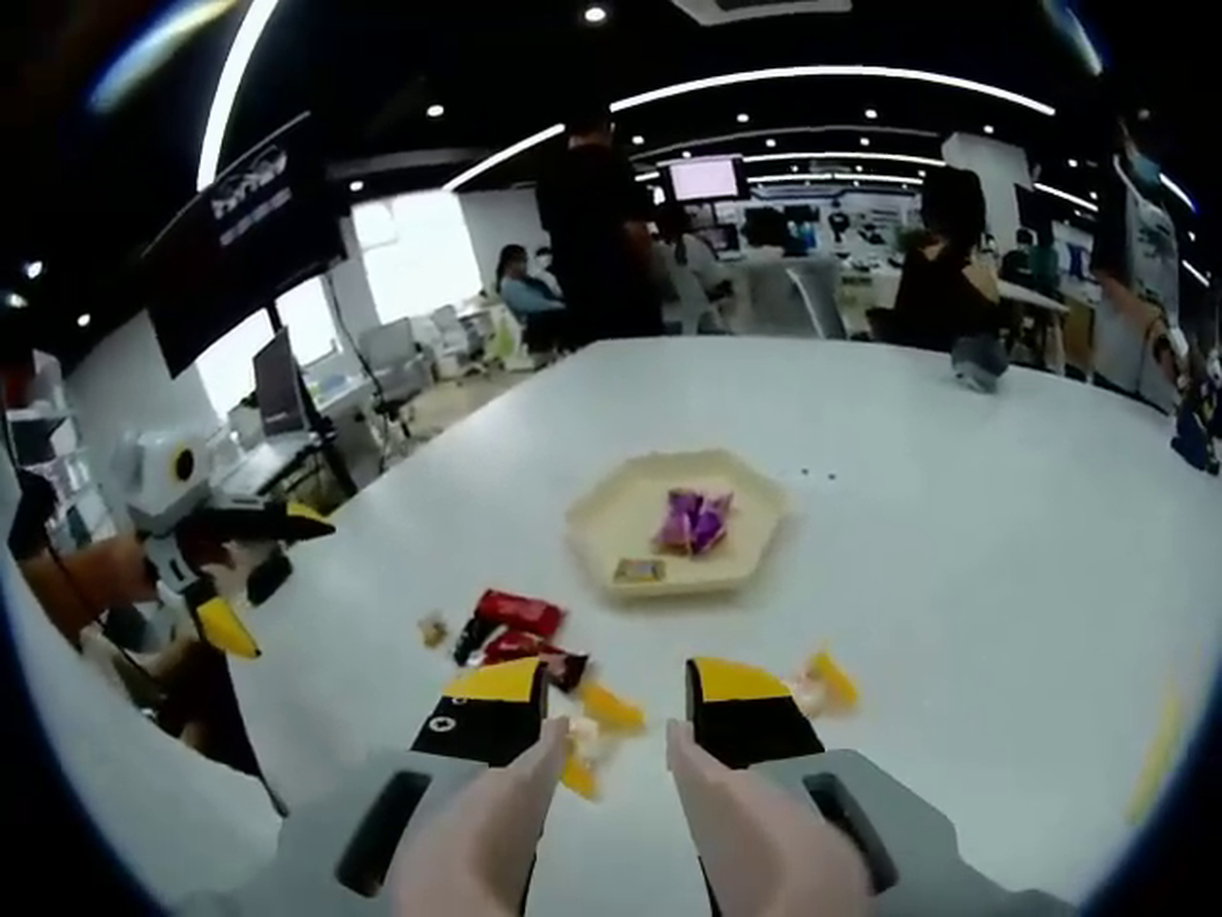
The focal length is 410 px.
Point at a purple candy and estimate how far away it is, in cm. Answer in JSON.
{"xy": [682, 522], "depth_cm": 37.6}
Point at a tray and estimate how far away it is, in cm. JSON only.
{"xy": [736, 549], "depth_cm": 35.1}
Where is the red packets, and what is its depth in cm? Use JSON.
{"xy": [514, 616], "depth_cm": 32.4}
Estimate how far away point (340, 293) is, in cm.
361.6
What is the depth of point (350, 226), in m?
3.450
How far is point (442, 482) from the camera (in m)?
0.599
